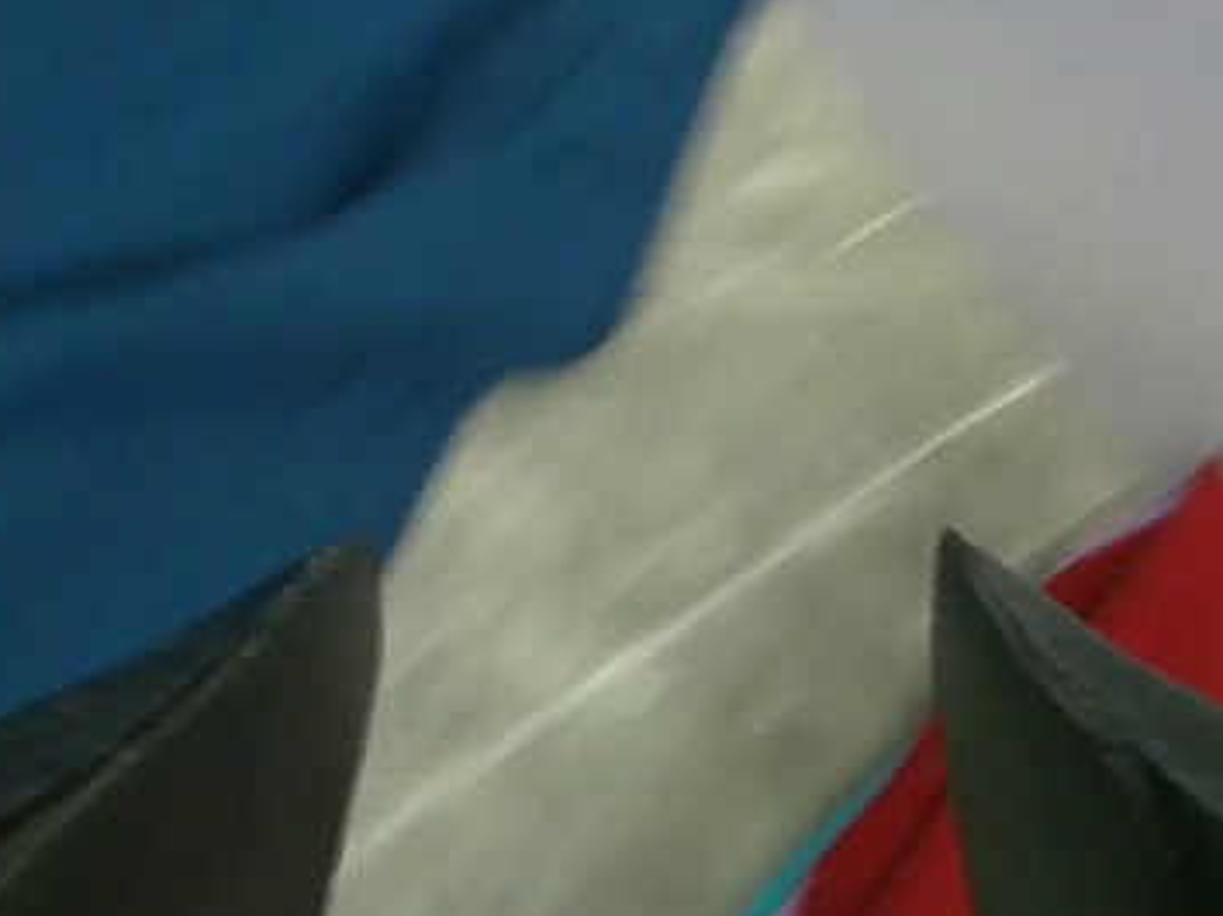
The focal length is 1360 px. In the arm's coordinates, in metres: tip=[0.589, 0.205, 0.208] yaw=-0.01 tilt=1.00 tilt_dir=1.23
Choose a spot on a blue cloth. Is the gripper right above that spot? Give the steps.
Blue cloth: at (122, 77)
Going straight down, the gripper lands at: (316, 512)
Error right in the image: about -0.045 m
Error up in the image: about 0.096 m
Image right, in the arm's axes = (cos(yaw), sin(yaw)) = (cos(-0.01), sin(-0.01)) = (1.000, -0.010)
Image up, in the arm's axes = (-sin(yaw), cos(yaw)) = (0.010, 1.000)
Move = error right * image right + error up * image up = -0.045 * (1.000, -0.010) + 0.096 * (0.010, 1.000) = (-0.044, 0.096) m
Goal = tip + move = (0.589, 0.205) + (-0.044, 0.096) = (0.545, 0.301) m
Length of the move = sqrt((-0.044)^2 + 0.096^2) = 0.106 m
Lined up (within 0.02 m)? 0.106 >= 0.02, so no
